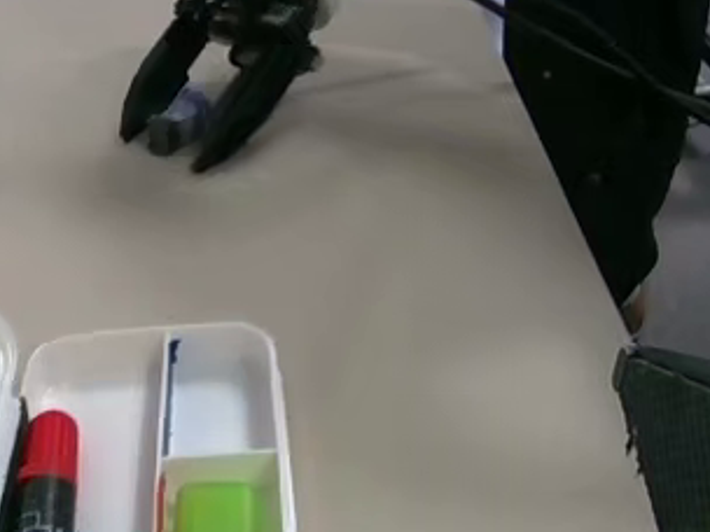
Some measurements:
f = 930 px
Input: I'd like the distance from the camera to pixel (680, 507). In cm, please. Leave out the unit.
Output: 9.3
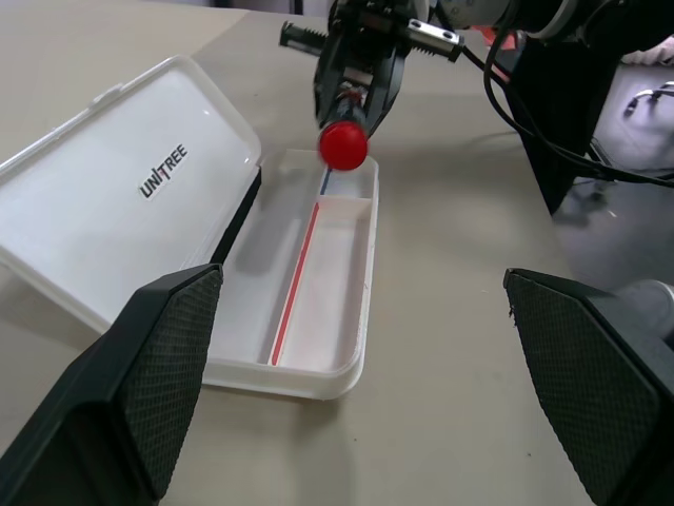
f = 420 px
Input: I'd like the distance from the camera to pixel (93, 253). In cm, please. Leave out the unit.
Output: 16.9
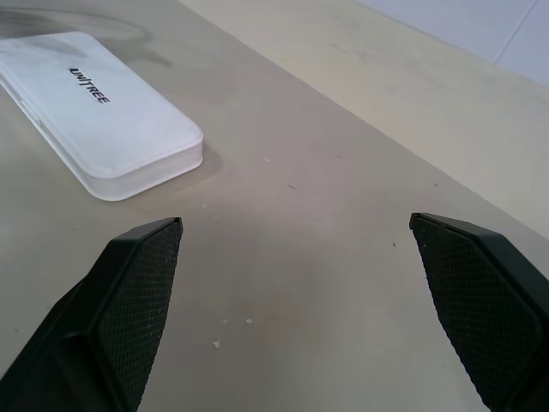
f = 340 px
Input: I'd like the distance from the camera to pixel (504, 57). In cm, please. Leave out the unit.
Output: 59.5
